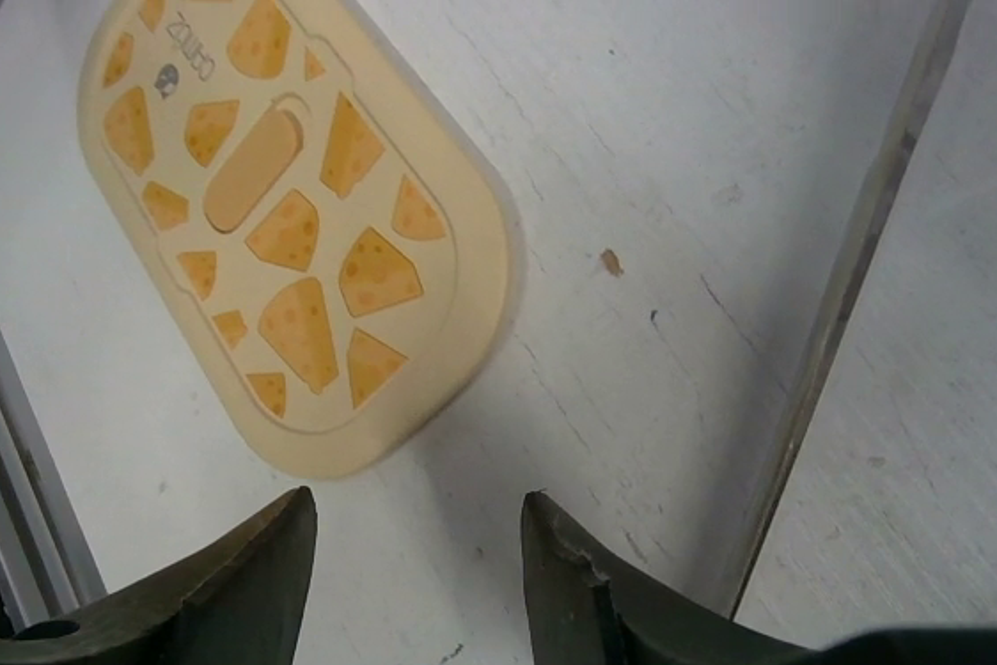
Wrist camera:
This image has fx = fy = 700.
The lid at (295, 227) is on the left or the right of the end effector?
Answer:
left
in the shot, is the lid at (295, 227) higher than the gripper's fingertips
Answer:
yes
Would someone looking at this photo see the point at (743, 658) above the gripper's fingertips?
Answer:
no
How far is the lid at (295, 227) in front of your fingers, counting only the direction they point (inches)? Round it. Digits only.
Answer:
4
